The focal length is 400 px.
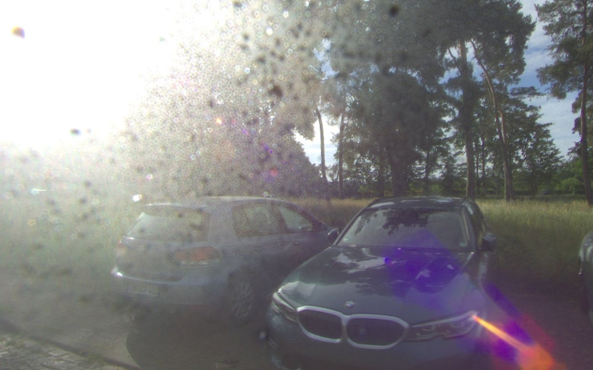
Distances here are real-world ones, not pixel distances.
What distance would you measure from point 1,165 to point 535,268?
240ft

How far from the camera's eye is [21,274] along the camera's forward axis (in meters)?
7.38

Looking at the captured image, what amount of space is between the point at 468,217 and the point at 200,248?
9.79 feet

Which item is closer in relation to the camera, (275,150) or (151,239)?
(151,239)

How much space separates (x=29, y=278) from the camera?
711cm

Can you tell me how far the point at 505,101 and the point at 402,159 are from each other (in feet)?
132

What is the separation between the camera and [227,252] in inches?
180

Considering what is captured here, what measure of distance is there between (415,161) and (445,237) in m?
7.41

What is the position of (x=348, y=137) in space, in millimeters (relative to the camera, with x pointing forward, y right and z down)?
(55888, 7382, -6489)

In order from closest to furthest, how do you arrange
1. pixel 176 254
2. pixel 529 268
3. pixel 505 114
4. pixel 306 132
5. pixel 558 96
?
pixel 176 254 < pixel 529 268 < pixel 306 132 < pixel 558 96 < pixel 505 114

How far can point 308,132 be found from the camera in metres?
23.0

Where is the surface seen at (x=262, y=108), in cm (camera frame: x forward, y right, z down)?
(2604, -214, -472)

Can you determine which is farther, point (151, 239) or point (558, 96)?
point (558, 96)

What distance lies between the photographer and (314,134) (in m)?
23.7

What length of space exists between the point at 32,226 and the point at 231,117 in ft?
50.1

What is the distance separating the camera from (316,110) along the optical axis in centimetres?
849

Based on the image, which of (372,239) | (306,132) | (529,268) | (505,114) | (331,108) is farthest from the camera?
(505,114)

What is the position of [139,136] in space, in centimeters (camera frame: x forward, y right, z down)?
(3169, -1198, -361)

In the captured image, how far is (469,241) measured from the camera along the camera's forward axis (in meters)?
3.94

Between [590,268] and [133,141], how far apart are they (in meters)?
28.3

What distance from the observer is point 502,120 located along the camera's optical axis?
45761 millimetres

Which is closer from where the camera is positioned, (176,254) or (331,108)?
(176,254)

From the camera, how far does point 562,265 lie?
567cm
